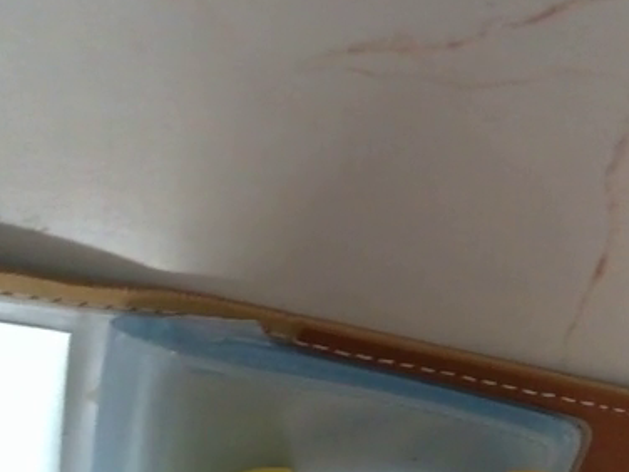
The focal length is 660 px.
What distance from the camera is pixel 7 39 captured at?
78 mm

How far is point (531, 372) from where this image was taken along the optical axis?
0.087 metres

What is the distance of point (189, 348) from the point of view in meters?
0.086

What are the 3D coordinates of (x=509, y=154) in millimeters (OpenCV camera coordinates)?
(24, -10, 78)

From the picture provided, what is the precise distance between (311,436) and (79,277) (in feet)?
0.120

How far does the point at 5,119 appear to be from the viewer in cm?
8.1

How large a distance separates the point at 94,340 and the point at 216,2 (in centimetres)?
4.6

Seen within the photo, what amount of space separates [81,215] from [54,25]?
0.022 metres

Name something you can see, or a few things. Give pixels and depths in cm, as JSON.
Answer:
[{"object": "bluish card", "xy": [362, 425], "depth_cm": 8.7}]

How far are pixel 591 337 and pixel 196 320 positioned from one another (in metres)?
0.053

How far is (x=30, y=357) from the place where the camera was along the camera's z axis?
9.1cm

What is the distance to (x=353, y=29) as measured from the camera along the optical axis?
0.245 feet

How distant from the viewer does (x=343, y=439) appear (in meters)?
0.088

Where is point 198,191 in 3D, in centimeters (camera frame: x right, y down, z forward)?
(-1.4, -0.5, 8.2)

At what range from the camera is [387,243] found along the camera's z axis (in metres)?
0.083
